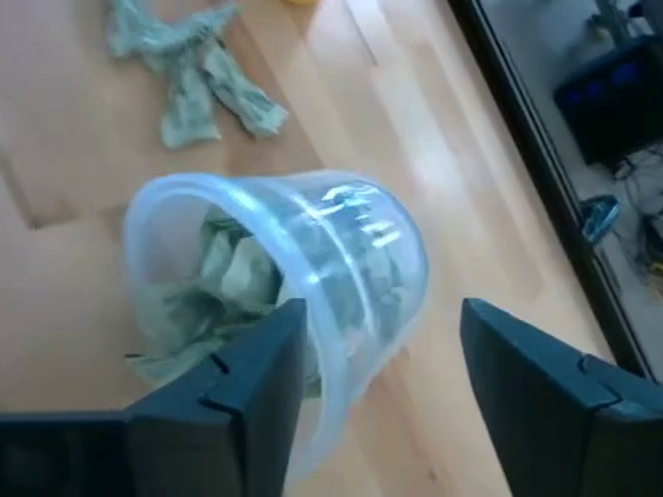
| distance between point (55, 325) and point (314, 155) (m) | 0.15 |
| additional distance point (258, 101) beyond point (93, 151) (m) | 0.05 |
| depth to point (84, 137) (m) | 0.20 |
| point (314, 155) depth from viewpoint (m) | 0.26 |
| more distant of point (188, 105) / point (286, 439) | point (188, 105) |
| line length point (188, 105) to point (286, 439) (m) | 0.18 |
